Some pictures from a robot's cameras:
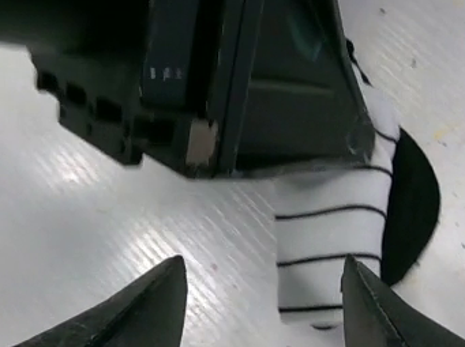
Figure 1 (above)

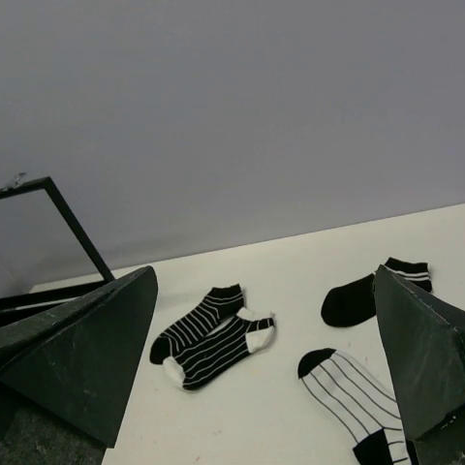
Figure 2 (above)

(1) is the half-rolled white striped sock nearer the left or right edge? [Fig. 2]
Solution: Right.
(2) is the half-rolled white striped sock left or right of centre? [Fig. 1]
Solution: Right.
